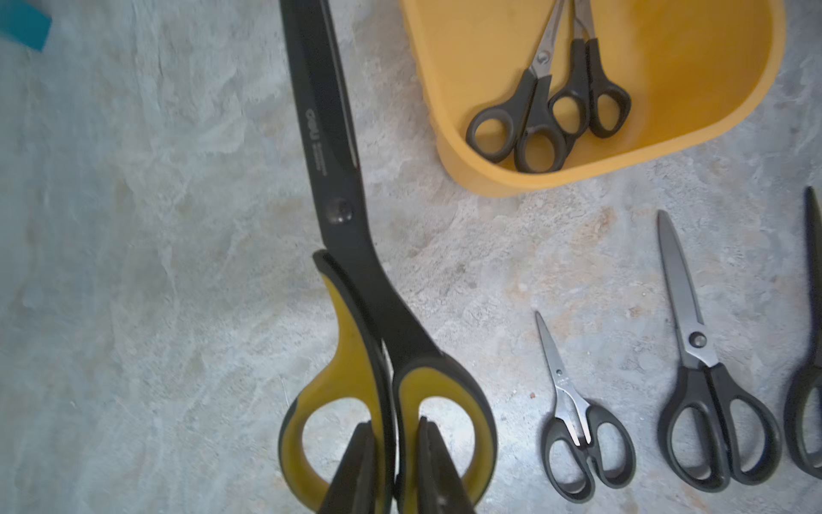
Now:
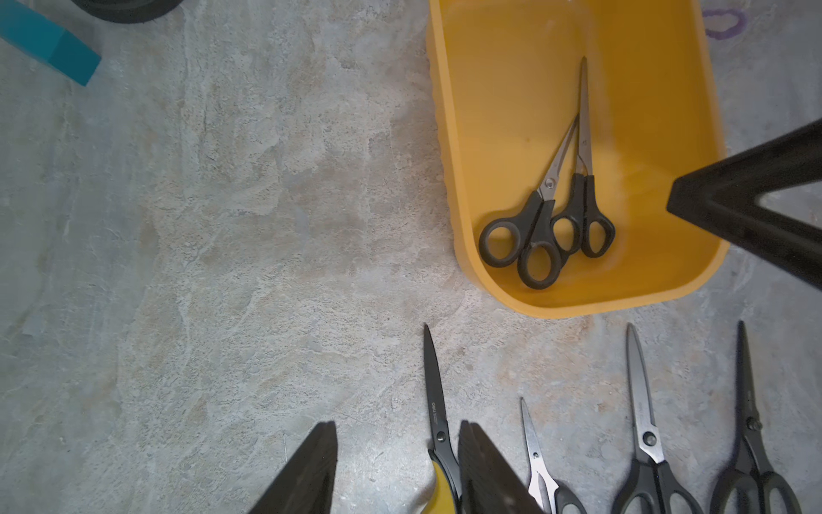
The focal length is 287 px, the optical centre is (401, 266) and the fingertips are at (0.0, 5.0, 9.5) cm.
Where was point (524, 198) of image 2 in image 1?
[515, 81]
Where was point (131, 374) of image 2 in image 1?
[126, 333]
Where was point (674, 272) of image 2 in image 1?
[709, 109]
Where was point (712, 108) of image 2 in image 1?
out of view
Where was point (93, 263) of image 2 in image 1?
[75, 229]
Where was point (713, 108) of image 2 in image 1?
out of view
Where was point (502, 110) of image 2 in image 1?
out of view
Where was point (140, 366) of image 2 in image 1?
[133, 325]
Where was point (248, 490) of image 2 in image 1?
[254, 437]
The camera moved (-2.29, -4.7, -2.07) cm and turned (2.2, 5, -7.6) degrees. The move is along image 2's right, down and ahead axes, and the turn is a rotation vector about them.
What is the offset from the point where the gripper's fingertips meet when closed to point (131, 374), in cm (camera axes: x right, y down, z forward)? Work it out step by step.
Match in image 1: (126, 333)
Lens distortion: small
With the camera's turn undone = (126, 333) rotated by (-2.2, -5, 7.6) degrees = (63, 309)
Parallax in x = 63 - 131 = -68 px
Pixels from centre = 63 - 401 = -338 px
Depth = (focal length × move right - pixels from centre × move ahead) / parallax = (287 × (-2.29) - (-338) × (-2.07)) / (-68) = (-657.23 - 699.66) / (-68) = -1356.89 / (-68) = 20.0 cm
Right of the camera ≈ -18.8 cm
Down from the camera ≈ 7.0 cm
Offset = (right, down, depth) - fingertips = (-18.8, 7.0, 20.0) - (0.0, 5.0, 9.5) = (-18.8, 2.0, 10.5) cm
Between the fingers? no
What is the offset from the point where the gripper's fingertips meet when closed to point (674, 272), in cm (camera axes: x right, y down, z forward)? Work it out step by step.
Match in image 1: (709, 109)
Lens distortion: small, but non-square pixels can throw off triangulation
Depth by eye ≈ 18.0 cm
Right of the camera = (x - centre x) × depth / focal length = (674 - 401) × 18.0 / 287 = 17.1 cm
Down from the camera = (y - centre y) × depth / focal length = (272 - 266) × 18.0 / 287 = 0.4 cm
Offset = (right, down, depth) - fingertips = (17.1, 0.4, 18.0) - (0.0, 5.0, 9.5) = (17.1, -4.6, 8.5) cm
Between the fingers? no
